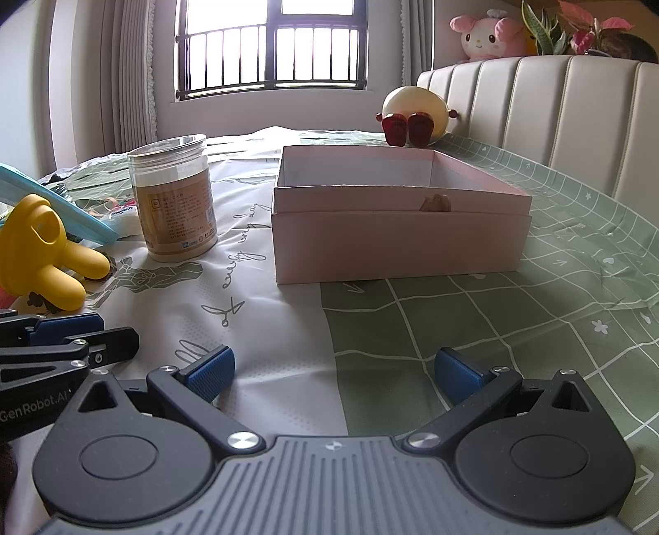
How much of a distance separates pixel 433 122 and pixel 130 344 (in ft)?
3.034

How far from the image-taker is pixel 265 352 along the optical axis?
151mm

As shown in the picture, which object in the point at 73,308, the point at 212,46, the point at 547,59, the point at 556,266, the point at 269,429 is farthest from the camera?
the point at 212,46

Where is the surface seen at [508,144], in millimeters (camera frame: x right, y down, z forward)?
(444, -339, 636)

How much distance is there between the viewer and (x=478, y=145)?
75.7 cm

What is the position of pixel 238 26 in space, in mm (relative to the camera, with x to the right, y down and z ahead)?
(-698, -1847, 1607)

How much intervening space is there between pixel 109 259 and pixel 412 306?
0.280m

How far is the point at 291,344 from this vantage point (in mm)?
156

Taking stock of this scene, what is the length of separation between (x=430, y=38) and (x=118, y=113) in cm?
229.6

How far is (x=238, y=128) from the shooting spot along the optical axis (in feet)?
6.440

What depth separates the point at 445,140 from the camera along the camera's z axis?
0.924m

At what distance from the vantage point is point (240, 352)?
151mm

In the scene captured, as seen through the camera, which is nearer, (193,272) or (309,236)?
(309,236)

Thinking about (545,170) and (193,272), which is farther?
(545,170)

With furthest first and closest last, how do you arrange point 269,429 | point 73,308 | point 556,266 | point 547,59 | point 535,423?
point 547,59, point 556,266, point 73,308, point 269,429, point 535,423

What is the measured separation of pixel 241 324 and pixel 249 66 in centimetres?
231.5

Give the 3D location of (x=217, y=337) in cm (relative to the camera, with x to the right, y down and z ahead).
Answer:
(-6.5, 3.4, 16.1)

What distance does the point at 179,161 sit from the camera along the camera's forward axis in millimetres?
213

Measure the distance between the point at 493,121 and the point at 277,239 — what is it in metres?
0.795

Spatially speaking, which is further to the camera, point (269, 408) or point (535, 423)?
point (269, 408)

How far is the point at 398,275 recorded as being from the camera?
22.0 centimetres

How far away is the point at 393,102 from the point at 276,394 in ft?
3.257

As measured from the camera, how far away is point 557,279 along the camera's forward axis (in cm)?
20.7
